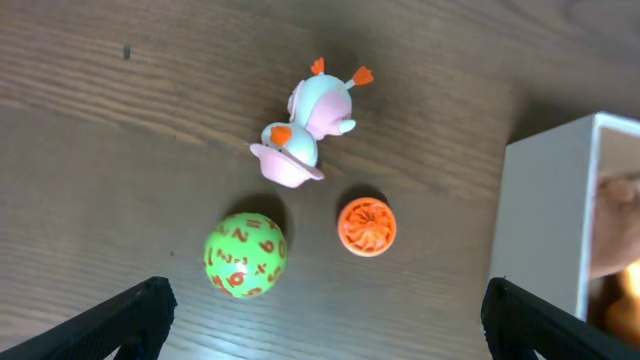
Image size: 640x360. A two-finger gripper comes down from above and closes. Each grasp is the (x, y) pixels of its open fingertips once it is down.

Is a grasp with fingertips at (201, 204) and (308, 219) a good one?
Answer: No

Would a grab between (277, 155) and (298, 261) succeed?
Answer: No

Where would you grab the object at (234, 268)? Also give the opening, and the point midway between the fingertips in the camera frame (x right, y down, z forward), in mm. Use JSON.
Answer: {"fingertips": [[216, 211], [279, 295]], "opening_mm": 85, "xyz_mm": [-60, 58, 260]}

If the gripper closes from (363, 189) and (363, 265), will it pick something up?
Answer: Yes

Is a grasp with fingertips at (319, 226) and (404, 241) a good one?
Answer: Yes

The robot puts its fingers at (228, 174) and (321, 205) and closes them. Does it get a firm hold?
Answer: No

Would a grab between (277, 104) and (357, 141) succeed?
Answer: Yes

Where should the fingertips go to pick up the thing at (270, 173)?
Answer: [[277, 105], [352, 150]]

